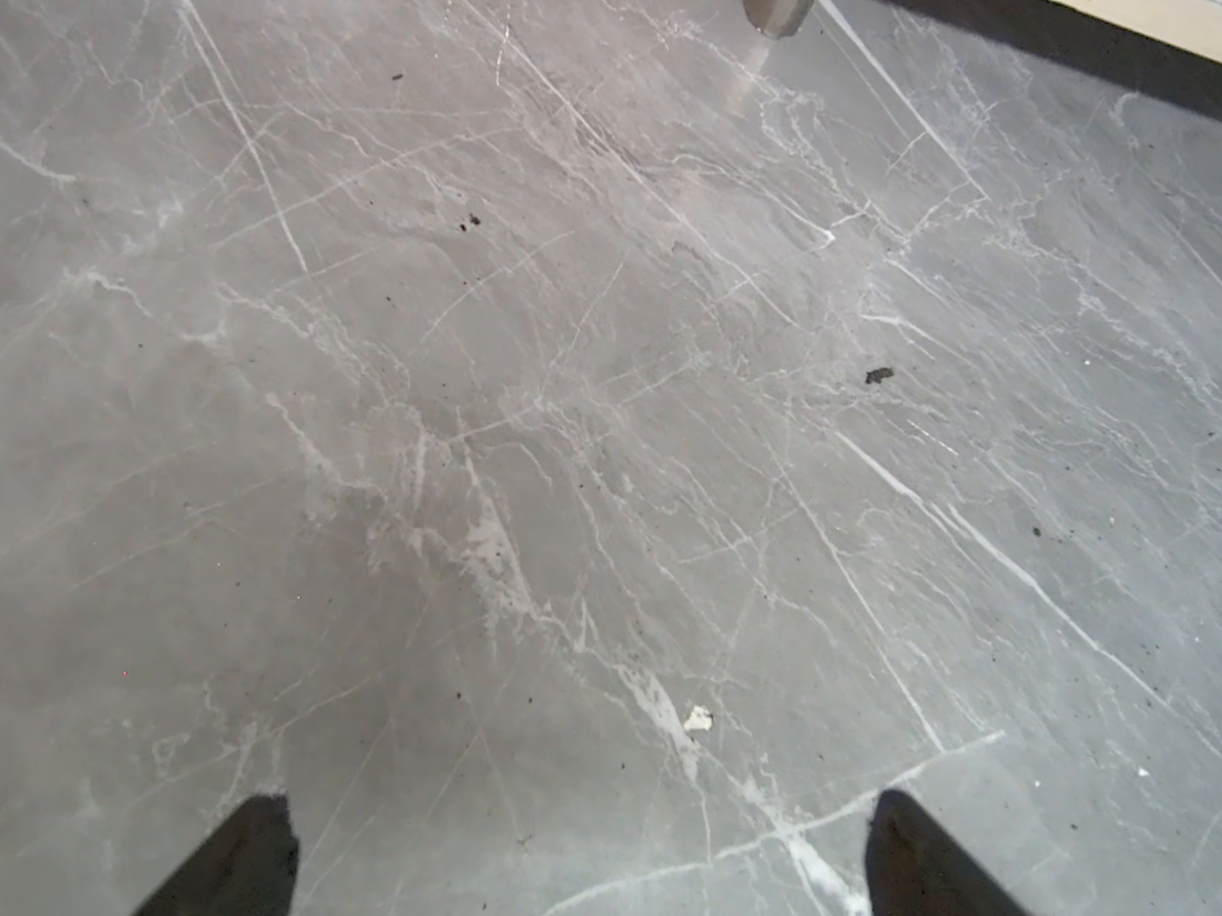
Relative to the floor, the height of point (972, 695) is 0 millimetres.
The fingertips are 94 millimetres off the floor.
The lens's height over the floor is 198 millimetres.
